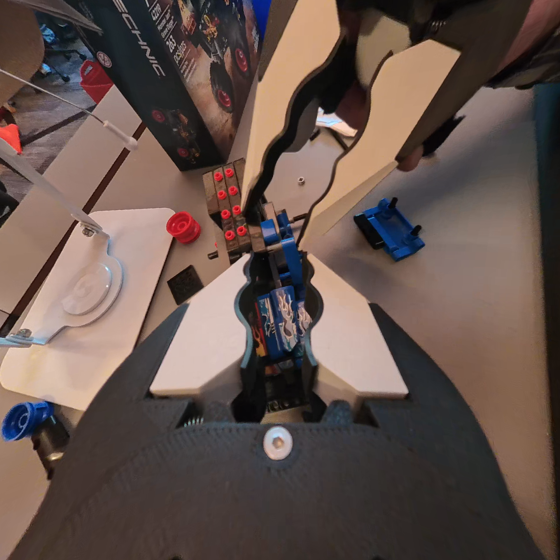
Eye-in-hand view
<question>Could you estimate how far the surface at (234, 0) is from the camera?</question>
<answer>29.5 cm.</answer>
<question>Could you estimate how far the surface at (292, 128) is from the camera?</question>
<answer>12.1 cm.</answer>
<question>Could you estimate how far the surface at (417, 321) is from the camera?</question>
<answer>17.9 cm.</answer>
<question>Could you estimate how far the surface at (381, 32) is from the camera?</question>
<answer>10.8 cm.</answer>
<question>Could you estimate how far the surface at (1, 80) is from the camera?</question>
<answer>15.2 cm.</answer>
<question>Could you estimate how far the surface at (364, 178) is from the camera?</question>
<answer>11.0 cm.</answer>
